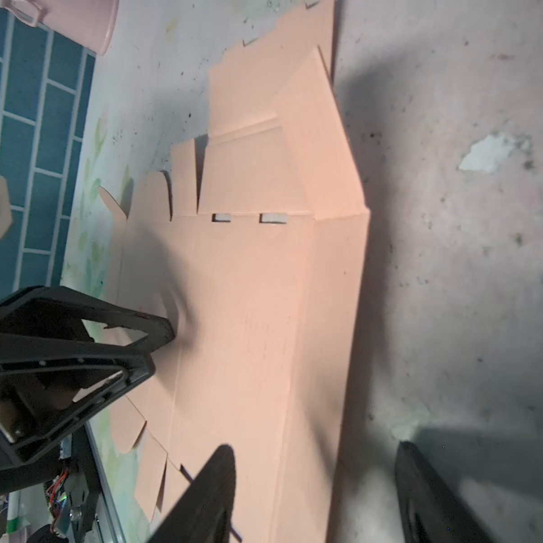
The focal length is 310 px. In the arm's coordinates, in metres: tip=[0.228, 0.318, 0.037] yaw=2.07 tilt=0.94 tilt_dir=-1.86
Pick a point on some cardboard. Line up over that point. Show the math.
Cardboard: at (269, 306)
Spot straight below the gripper: (351, 440)
Gap right in the image ≈ -0.043 m
Gap up in the image ≈ 0.047 m
Image right, in the arm's axes = (cos(yaw), sin(yaw)) = (cos(2.07), sin(2.07)) = (-0.479, 0.878)
Image up, in the arm's axes = (-sin(yaw), cos(yaw)) = (-0.878, -0.479)
Move = gap right × image right + gap up × image up = -0.043 × (-0.479, 0.878) + 0.047 × (-0.878, -0.479) = (-0.021, -0.060) m
New position = tip + move = (0.228, 0.318) + (-0.021, -0.060) = (0.207, 0.258) m
Length of the move = √((-0.021)² + (-0.060)²) = 0.064 m
Lined up to begin with (within 0.02 m)? 0.064 ≥ 0.02, so no
